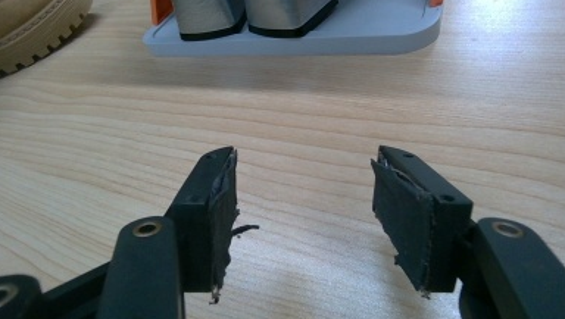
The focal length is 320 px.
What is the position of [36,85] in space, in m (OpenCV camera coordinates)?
(-0.240, -0.072, 0.304)

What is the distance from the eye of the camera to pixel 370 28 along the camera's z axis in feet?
0.652

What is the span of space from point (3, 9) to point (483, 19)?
429 mm

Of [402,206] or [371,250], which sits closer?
[402,206]

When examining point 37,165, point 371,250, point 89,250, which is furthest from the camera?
point 37,165

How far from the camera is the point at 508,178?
4.97 inches

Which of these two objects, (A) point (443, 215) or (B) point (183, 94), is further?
(B) point (183, 94)

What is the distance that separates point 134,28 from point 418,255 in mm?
357

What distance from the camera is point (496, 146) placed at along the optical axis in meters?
0.136

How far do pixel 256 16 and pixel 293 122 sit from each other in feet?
0.291

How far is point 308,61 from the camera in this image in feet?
0.692

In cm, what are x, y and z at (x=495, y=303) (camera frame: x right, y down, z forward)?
(4.1, 2.8, 6.2)

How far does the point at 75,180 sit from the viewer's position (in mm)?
196

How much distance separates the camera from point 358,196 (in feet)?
0.454

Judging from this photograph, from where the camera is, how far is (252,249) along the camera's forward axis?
13.6 cm

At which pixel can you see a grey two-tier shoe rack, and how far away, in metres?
(380, 37), 0.190 metres

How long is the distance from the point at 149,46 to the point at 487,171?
265 mm

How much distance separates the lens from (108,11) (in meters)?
0.394
